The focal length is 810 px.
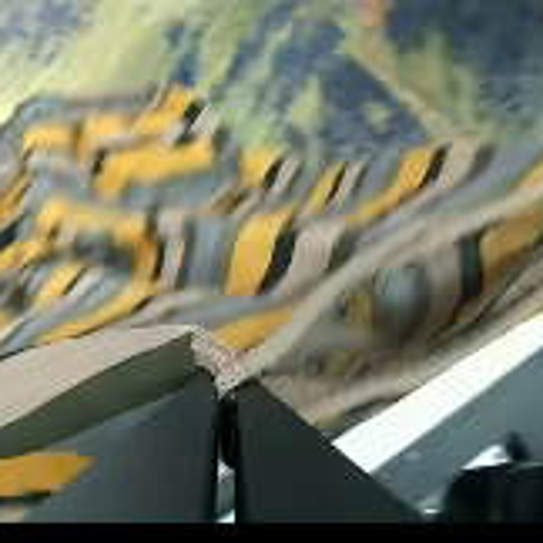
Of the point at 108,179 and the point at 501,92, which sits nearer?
the point at 108,179

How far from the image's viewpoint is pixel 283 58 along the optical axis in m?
0.839

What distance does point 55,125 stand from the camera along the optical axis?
68.2cm

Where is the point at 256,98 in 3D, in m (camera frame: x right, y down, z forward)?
(-0.015, -0.173, 0.806)

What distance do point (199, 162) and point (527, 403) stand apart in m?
0.413

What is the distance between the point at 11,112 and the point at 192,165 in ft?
0.558

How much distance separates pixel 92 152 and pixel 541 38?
0.625 m

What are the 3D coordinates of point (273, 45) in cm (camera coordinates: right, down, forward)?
(0.2, -23.7, 84.0)

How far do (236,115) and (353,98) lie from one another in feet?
0.480

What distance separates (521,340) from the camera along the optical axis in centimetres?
86.1

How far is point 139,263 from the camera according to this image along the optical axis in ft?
2.218

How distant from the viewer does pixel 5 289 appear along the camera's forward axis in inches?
24.72

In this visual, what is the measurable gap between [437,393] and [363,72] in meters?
0.352

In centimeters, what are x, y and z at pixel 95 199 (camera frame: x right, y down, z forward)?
(-15.1, -6.2, 68.5)

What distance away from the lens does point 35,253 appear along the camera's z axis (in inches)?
25.43

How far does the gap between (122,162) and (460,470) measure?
0.427 metres

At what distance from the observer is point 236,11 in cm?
83.2

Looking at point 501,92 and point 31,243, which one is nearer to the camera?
point 31,243

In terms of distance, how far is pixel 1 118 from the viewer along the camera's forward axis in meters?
0.678

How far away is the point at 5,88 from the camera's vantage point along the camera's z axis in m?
0.690
